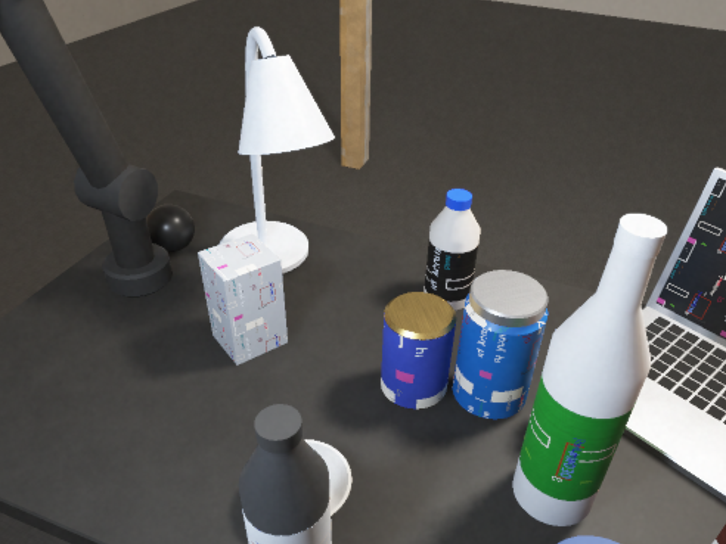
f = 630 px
How much is the distance from the can near (416, 350) to the bottle near (589, 384)? (Unit: cm) Return JSON.

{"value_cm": 19.7}

the camera and the can near (416, 350) more than 40 centimetres apart? Return JSON.

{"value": true}

The point at (418, 126) vs the bottle near (589, 384), which is nearer the lens? Return JSON.

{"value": "bottle near (589, 384)"}

ok so the point at (511, 279) and the point at (319, 509), which one is further away from the camera in this shot
Return JSON.

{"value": "point at (511, 279)"}

How much distance separates the camera from the point at (346, 515)? (Unit: cm) Return JSON.

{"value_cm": 57.1}

what's the real distance the point at (422, 211) to the point at (18, 223)
(Unit: cm) Return JSON.

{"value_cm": 134.2}

Find the depth of the point at (422, 211). (Unit: cm) Return JSON.

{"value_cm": 221.0}

How much further away from here is the point at (18, 223) than the point at (108, 229)? (Unit: cm) Return JSON.

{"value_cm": 132.2}

